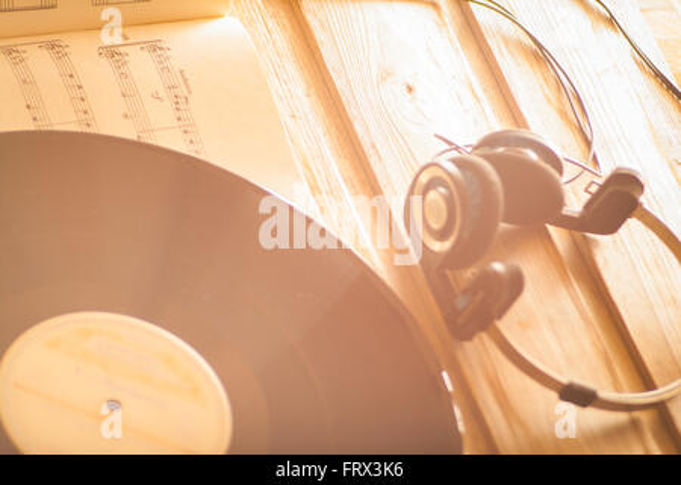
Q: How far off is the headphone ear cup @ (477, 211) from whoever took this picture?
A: The camera is separated from the headphone ear cup @ (477, 211) by 18.3 inches.
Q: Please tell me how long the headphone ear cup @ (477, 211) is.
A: At full length, the headphone ear cup @ (477, 211) measures close to 2.0 inches.
